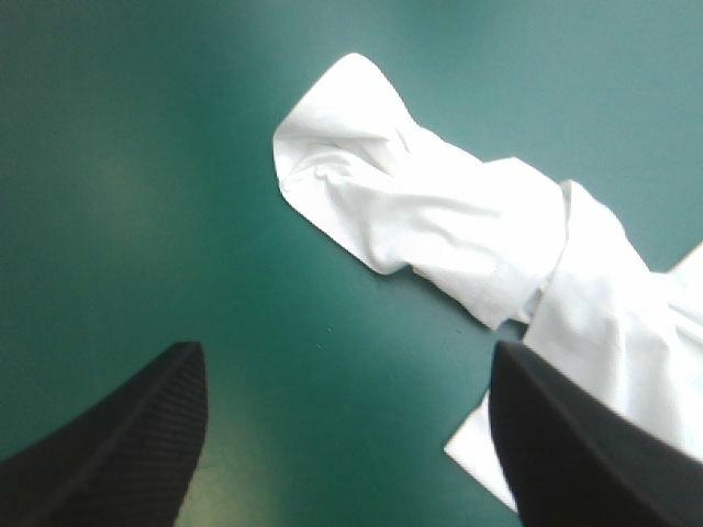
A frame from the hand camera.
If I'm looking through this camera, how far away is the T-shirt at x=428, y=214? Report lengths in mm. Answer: Its depth is about 378 mm.
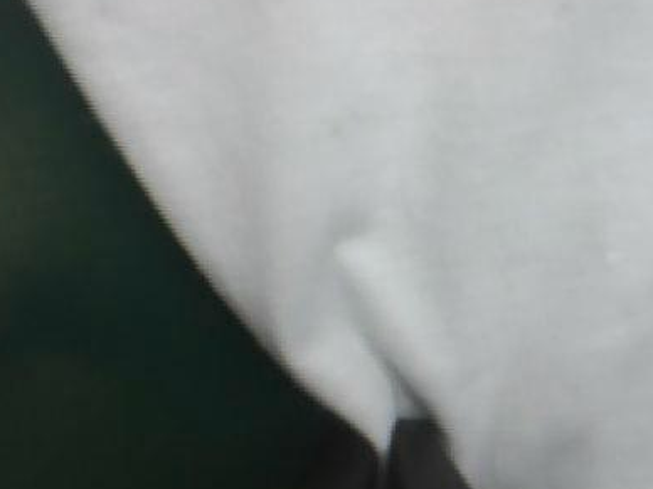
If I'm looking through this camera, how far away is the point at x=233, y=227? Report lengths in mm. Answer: Its depth is about 100 mm.
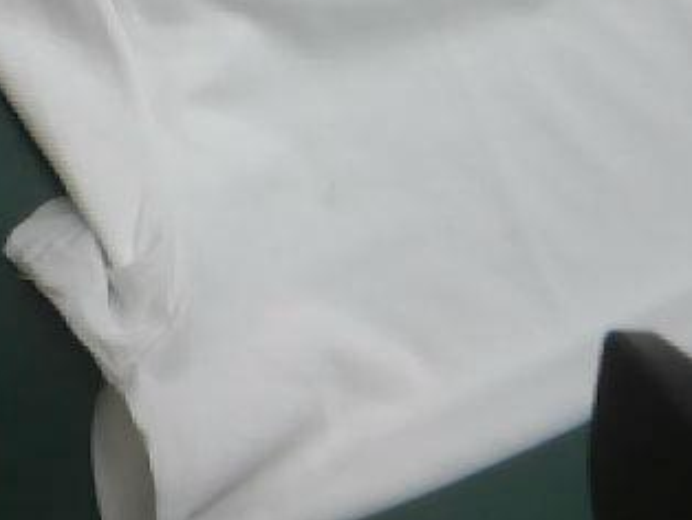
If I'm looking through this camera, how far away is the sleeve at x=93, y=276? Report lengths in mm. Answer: Its depth is about 316 mm.
